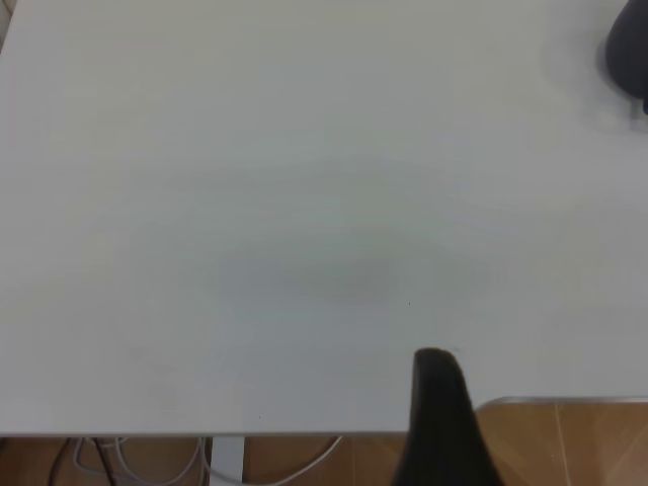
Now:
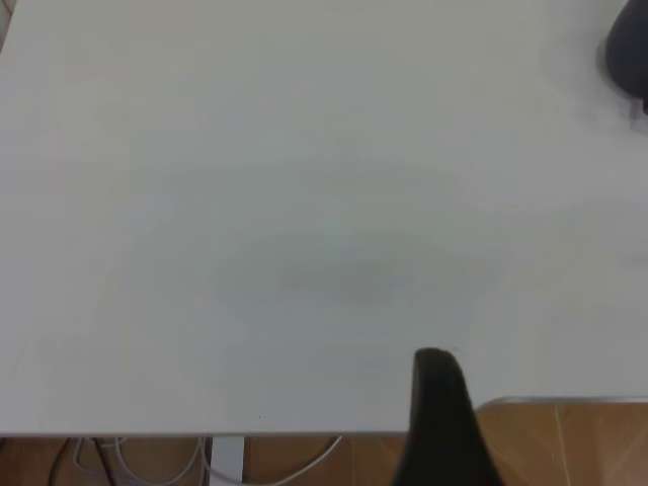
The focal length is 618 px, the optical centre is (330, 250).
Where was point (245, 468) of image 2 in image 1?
[245, 468]
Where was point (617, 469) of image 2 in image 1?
[617, 469]
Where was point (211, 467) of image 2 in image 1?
[211, 467]
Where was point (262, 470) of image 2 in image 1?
[262, 470]
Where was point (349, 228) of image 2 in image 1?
[349, 228]
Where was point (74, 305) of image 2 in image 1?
[73, 305]
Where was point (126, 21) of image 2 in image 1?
[126, 21]
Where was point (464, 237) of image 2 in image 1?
[463, 237]
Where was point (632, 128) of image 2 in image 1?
[632, 128]
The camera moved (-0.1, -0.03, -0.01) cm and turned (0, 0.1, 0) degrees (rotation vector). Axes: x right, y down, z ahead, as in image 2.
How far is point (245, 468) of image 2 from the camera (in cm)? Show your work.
Same point in image 1: (245, 468)
Lens distortion: small
Without the rotation = (245, 468) rotated by (0, -0.1, 0) degrees = (244, 468)
Shift in x = 244 - 245 = -1 px, too small to triangulate
Estimated depth: about 123.3 cm
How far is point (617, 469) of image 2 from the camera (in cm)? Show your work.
Same point in image 1: (617, 469)
Lens distortion: small
Without the rotation = (617, 469) rotated by (0, -0.1, 0) degrees = (616, 469)
Shift in x = 616 - 617 = -1 px, too small to triangulate
Estimated depth: about 121.8 cm
